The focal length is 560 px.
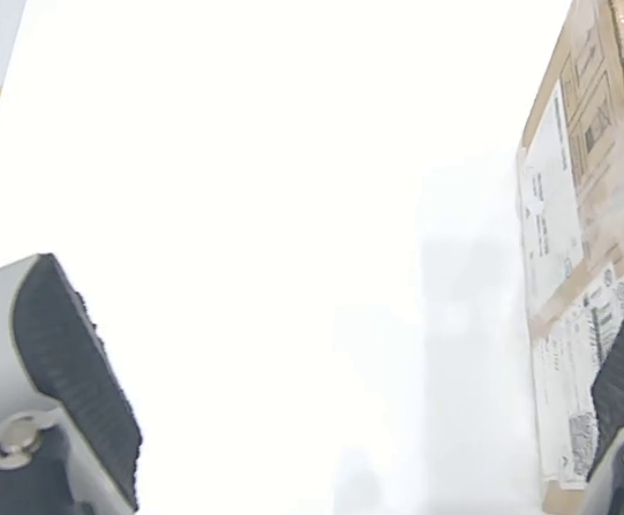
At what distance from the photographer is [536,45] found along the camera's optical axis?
0.405m

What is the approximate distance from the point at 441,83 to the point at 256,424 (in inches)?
10.68

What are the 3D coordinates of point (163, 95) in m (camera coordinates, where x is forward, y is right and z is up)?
(0.424, -0.112, 0.122)

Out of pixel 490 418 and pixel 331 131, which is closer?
pixel 490 418

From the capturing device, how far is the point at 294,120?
403 mm

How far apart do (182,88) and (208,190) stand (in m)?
0.093

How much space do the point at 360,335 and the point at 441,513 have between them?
0.112 meters

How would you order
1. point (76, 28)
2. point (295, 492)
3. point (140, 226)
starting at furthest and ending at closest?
point (76, 28) → point (140, 226) → point (295, 492)

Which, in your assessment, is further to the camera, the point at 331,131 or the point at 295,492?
the point at 331,131

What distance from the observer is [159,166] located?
1.316ft

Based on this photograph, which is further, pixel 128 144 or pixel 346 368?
pixel 128 144

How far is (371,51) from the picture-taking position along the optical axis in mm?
418

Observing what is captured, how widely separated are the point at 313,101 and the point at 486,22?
149 mm

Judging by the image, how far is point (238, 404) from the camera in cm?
33.5

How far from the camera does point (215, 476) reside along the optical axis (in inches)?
12.65

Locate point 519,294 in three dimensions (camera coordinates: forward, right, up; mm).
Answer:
(339, 131, -23)

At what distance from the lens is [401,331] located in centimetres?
33.9

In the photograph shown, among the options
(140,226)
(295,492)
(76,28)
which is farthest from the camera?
(76,28)

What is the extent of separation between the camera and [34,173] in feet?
1.345

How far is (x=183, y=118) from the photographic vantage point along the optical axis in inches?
16.32

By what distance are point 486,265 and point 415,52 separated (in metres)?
0.177

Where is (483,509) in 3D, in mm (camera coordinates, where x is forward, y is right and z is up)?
(297, 96, -141)

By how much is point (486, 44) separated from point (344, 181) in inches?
6.19
